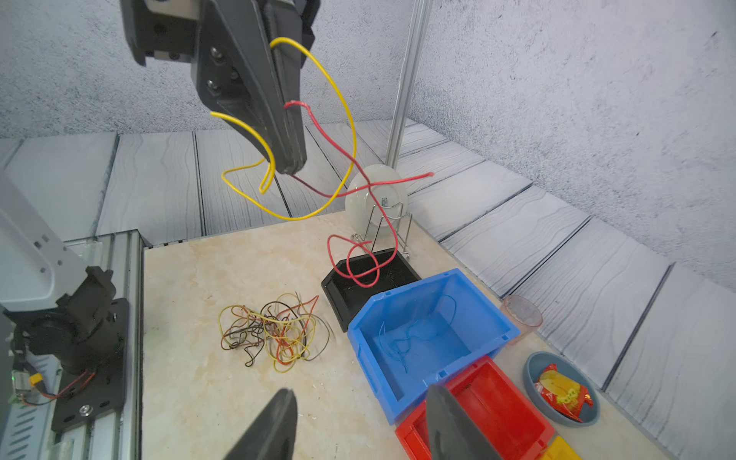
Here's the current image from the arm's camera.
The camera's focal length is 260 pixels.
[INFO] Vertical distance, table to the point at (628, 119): 381 millimetres
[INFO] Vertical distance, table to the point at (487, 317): 88 millimetres
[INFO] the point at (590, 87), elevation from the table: 405 millimetres
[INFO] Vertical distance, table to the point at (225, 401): 0 millimetres
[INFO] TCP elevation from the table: 340 millimetres
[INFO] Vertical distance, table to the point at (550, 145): 312 millimetres
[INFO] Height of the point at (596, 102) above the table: 390 millimetres
